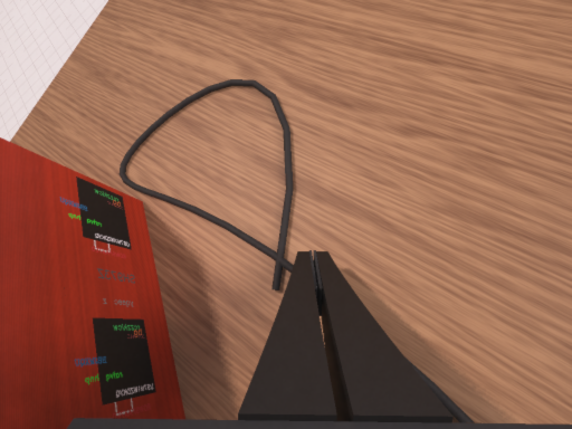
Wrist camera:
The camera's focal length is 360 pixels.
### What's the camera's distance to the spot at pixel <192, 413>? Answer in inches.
approx. 6.3 in

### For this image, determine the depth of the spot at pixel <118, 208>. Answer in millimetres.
approx. 183 mm

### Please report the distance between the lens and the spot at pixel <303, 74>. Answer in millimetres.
approx. 193 mm

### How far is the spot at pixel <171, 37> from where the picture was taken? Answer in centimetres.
approx. 23.9 cm

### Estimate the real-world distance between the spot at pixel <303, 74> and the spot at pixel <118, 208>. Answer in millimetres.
approx. 119 mm

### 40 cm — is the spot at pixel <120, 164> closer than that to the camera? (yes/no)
yes

